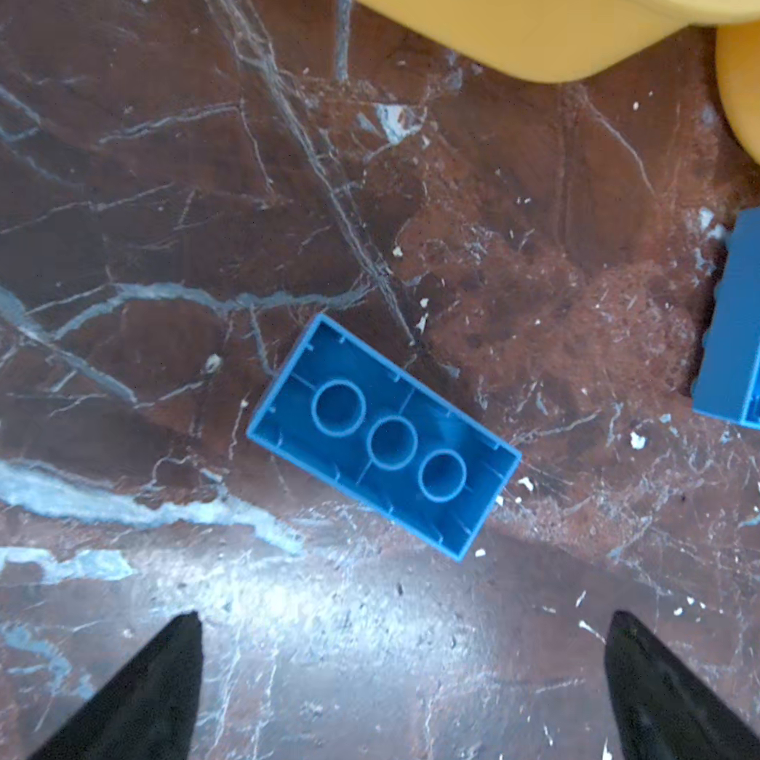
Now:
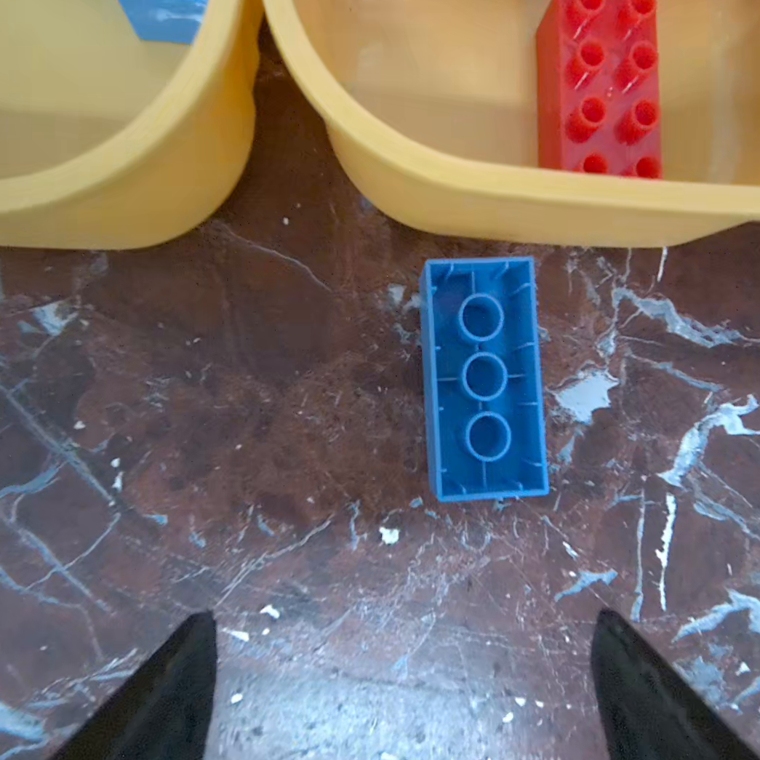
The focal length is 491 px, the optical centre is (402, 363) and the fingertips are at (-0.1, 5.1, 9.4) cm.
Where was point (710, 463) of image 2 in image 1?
out of view
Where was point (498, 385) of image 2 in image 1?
out of view
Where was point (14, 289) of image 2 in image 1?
[360, 72]
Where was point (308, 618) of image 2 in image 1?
[555, 497]
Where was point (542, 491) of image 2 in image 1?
out of view
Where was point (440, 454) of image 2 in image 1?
[753, 383]
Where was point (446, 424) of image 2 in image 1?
[755, 357]
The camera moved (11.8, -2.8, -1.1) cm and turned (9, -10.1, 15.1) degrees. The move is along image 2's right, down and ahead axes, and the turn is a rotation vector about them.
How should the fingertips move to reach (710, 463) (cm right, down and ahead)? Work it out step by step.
Match in image 1: out of view, so can't triangulate
Depth ≈ 16.6 cm
Right of the camera ≈ 10.4 cm
Down from the camera ≈ 3.2 cm
Offset = (right, down, depth) − fingertips = (10.4, 3.2, 16.6) − (-0.1, 5.1, 9.4) = (10.5, -1.9, 7.2) cm
Between the fingers? no
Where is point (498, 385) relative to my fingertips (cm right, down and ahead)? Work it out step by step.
Match in image 1: out of view, so can't triangulate
Depth ≈ 14.1 cm
Right of the camera = (x − centre x) × depth ÷ focal length = (498 − 402) × 14.1 ÷ 491 = 2.8 cm
Down from the camera = (y − centre y) × depth ÷ focal length = (385 − 363) × 14.1 ÷ 491 = 0.6 cm
Offset = (right, down, depth) − fingertips = (2.8, 0.6, 14.1) − (-0.1, 5.1, 9.4) = (2.9, -4.5, 4.7) cm
Between the fingers? no
